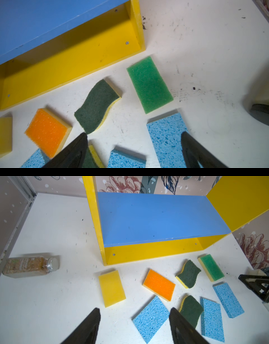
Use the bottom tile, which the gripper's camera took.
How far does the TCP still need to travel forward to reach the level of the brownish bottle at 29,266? The brownish bottle at 29,266 is 18.1 cm ahead.
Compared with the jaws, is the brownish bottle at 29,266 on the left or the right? The answer is left.
